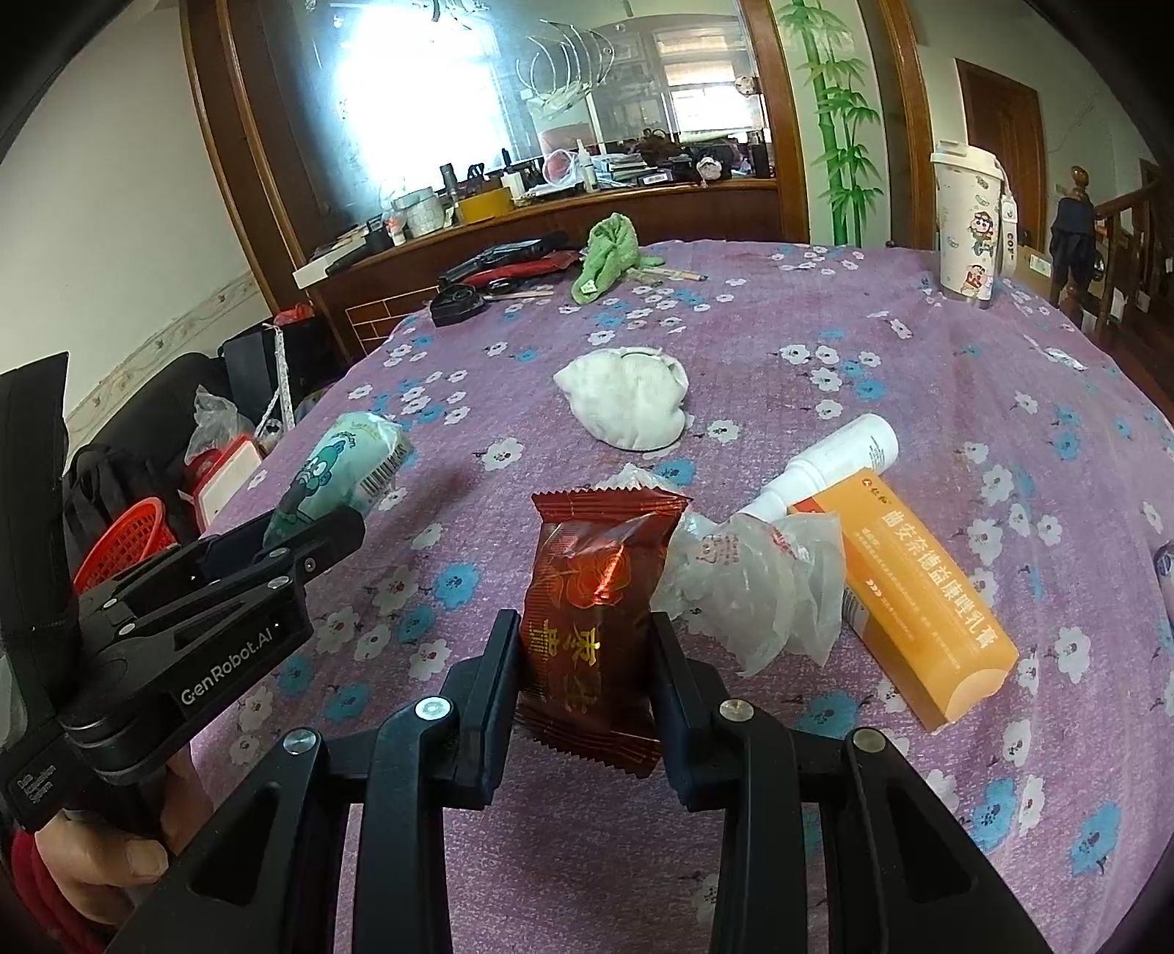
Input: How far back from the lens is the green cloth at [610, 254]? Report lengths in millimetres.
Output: Its depth is about 457 millimetres.
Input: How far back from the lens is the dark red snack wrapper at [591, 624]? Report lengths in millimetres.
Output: Its depth is about 99 millimetres.
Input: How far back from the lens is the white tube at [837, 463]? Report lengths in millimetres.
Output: Its depth is about 175 millimetres.
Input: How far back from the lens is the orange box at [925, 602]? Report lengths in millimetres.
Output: Its depth is about 115 millimetres.
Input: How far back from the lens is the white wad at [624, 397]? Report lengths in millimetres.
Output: Its depth is about 226 millimetres.
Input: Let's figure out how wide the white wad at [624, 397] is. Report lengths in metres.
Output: 0.063 metres
